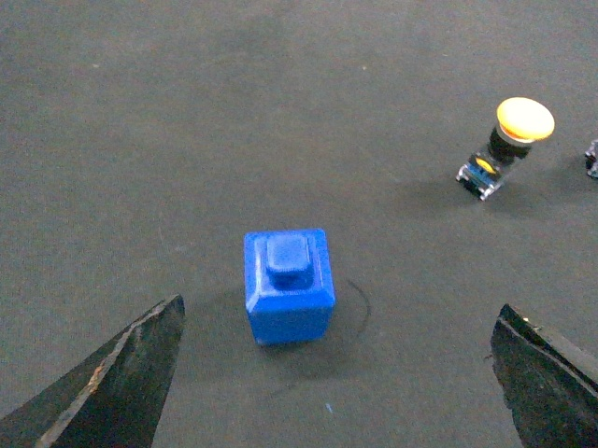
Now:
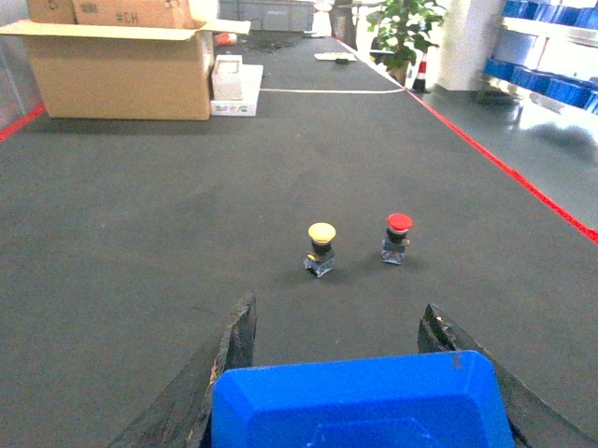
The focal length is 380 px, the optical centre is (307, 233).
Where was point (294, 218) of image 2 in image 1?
[422, 77]
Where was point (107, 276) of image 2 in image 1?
[108, 167]
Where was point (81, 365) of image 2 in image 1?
[68, 356]
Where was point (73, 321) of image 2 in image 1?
[51, 257]
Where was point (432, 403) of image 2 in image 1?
out of view
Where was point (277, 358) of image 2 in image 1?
[429, 373]
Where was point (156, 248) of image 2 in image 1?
[189, 117]
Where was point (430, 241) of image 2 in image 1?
out of view
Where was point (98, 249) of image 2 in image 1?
[90, 111]
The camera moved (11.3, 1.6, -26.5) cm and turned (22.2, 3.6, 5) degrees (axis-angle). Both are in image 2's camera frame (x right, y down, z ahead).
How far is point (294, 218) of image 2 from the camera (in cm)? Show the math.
Same point in image 1: (422, 77)
Lens distortion: small
Corrected for the turn = (422, 77) rotated by (-22.2, -3.6, -5) degrees = (382, 226)
Parallax in x = 382 - 294 = 88 px
Pixels from centre = 382 - 307 = 75 px
Depth = (focal length * move right - pixels from centre * move ahead) / parallax = (380 * 11.3 - 75 * (-26.5)) / 88 = (4294 - (-1987.5)) / 88 = 6281.5 / 88 = 71.4 cm
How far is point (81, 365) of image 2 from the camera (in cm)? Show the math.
Same point in image 1: (68, 356)
Lens distortion: small
Corrected for the turn = (68, 356) rotated by (-22.2, -3.6, -5) degrees = (-15, 598)
Parallax in y = 598 - 365 = 233 px
Pixels from centre = 598 - 233 = 365 px
Depth = (focal length * move down - pixels from centre * move ahead) / parallax = (380 * 1.6 - 365 * (-26.5)) / 233 = (608 - (-9672.5)) / 233 = 10280.5 / 233 = 44.1 cm
